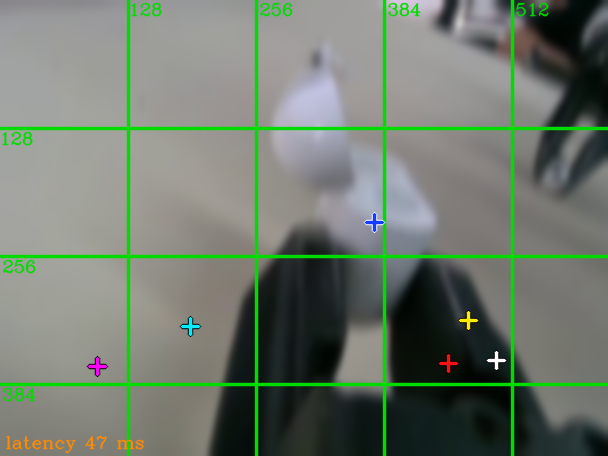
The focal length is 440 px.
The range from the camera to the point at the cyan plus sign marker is 0.128 m.
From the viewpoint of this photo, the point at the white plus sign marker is 0.062 m away.
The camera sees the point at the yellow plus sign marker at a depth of 0.066 m.
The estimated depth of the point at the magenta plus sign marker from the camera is 0.114 m.
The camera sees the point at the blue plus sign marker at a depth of 0.074 m.
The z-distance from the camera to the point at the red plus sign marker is 0.064 m.
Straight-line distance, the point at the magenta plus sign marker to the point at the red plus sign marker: 0.091 m.
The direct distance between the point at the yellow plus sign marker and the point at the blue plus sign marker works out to 0.022 m.
